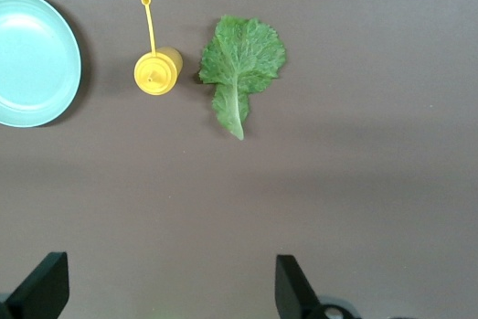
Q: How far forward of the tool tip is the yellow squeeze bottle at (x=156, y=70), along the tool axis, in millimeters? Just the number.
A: 230
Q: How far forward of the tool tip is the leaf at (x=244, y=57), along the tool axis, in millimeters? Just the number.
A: 355
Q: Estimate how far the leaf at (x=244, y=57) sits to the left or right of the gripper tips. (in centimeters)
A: right: 7.9
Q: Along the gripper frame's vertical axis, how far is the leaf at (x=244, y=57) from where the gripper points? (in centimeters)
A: up: 12.9
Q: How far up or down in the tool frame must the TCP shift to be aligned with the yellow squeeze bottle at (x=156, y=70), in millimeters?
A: up: 102
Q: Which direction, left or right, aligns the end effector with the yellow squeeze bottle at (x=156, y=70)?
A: left
